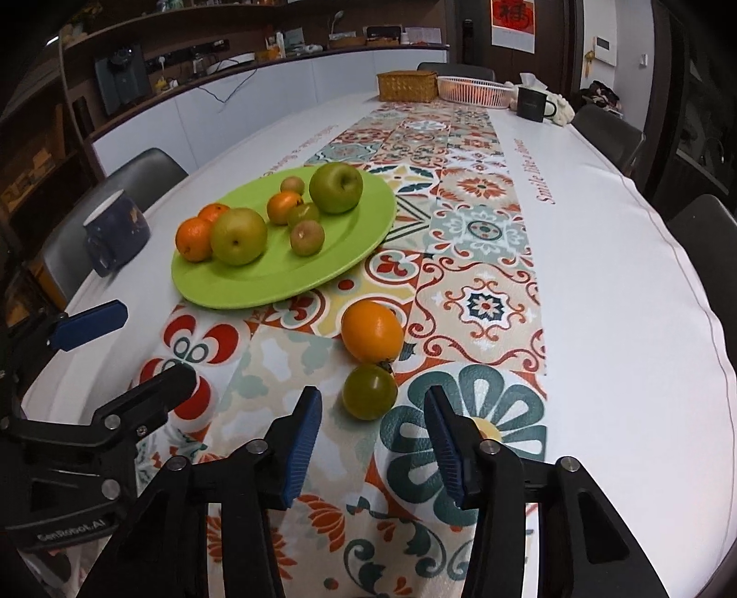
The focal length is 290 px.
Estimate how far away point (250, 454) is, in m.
0.073
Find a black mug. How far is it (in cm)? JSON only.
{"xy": [530, 102], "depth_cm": 52.9}
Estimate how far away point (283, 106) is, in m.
1.259
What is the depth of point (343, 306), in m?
0.196
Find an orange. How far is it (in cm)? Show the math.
Position in the image: (372, 333)
Endpoints: (341, 331), (402, 331)
Size in the image = 402 − 341 = 61 px
Real size ≈ 3.4 cm
Depth = focal length × real size / size in the image = 290 × 3.4 / 61 = 16.2 cm
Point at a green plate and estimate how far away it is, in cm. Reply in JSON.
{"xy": [280, 275], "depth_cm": 20.1}
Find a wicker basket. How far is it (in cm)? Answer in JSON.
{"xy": [397, 86], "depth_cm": 63.3}
